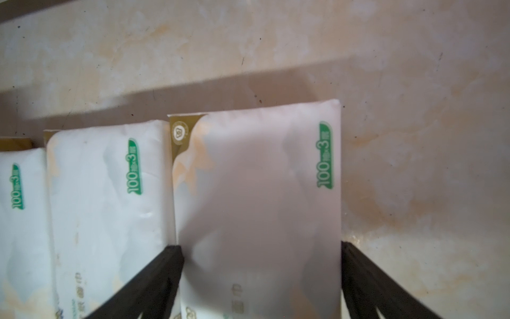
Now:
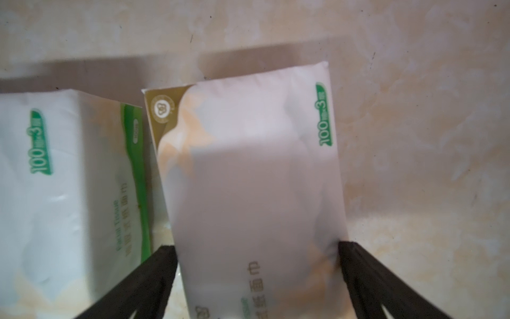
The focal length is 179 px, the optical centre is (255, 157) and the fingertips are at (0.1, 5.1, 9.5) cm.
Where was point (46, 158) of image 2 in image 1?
[138, 180]
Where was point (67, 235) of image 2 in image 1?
[152, 247]
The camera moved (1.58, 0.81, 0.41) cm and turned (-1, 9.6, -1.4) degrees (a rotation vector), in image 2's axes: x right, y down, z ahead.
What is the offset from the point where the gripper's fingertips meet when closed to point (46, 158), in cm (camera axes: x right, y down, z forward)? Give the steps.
Same point in image 1: (138, 180)
Lens distortion: small
Corrected for the turn = (138, 180) rotated by (1, -9.6, 1.4) degrees = (89, 176)
Parallax in x = 89 − 46 = 43 px
Pixels from centre = 89 − 255 = -166 px
Depth = (focal length × move right − pixels from centre × move ahead) / parallax = (179 × 1.58 − (-166) × 0.41) / 43 = (282.82 − (-68.06)) / 43 = 350.88 / 43 = 8.2 cm
Right of the camera = (x − centre x) × depth / focal length = (46 − 255) × 8.2 / 179 = -9.6 cm
Down from the camera = (y − centre y) × depth / focal length = (158 − 157) × 8.2 / 179 = 0.0 cm
Offset = (right, down, depth) − fingertips = (-9.6, 0.0, 8.2) − (0.1, 5.1, 9.5) = (-9.7, -5.1, -1.3) cm
Is that point where the fingertips would close? no
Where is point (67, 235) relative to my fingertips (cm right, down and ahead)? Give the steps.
Same point in image 1: (152, 247)
Lens distortion: small
Corrected for the turn = (152, 247) rotated by (1, -9.6, 1.4) degrees = (106, 251)
Parallax in x = 106 − 67 = 39 px
Pixels from centre = 106 − 255 = -149 px
Depth = (focal length × move right − pixels from centre × move ahead) / parallax = (179 × 1.58 − (-149) × 0.41) / 39 = (282.82 − (-61.09)) / 39 = 343.91 / 39 = 8.8 cm
Right of the camera ≈ -9.3 cm
Down from the camera ≈ 3.6 cm
Offset = (right, down, depth) − fingertips = (-9.3, 3.6, 8.8) − (0.1, 5.1, 9.5) = (-9.4, -1.5, -0.7) cm
Is that point where the fingertips would close? no
